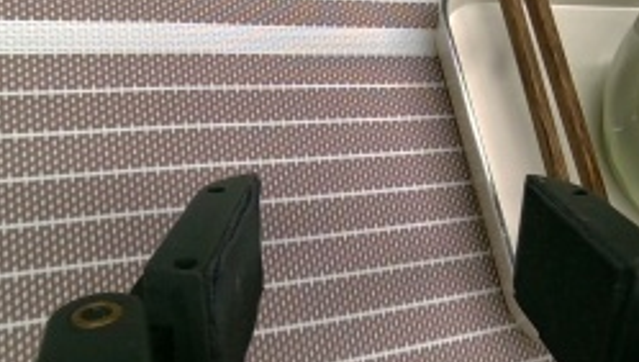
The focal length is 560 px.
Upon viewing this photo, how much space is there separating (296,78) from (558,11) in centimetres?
11.9

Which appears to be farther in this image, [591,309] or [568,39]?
[568,39]

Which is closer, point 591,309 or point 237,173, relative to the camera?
point 591,309

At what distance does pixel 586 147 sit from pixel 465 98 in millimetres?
43

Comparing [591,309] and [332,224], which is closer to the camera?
[591,309]

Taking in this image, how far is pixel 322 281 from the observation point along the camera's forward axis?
0.17 metres

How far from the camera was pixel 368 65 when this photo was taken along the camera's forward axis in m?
0.20

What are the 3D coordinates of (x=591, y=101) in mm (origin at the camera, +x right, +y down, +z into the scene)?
(108, -32, 218)

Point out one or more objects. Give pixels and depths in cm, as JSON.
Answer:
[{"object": "white dish", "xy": [488, 101], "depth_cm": 20.3}, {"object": "striped mat", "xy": [129, 101], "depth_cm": 16.9}]

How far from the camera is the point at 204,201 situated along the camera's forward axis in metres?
0.10

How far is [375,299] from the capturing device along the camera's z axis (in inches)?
6.66

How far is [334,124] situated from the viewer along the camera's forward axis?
0.19m

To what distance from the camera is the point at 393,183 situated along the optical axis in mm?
185

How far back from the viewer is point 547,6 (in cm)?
19.7

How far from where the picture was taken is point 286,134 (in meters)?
0.18

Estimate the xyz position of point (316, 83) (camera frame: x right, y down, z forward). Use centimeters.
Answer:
(-0.1, -3.2, 18.9)

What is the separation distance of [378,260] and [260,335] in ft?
0.14

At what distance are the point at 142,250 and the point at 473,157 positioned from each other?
4.34 inches
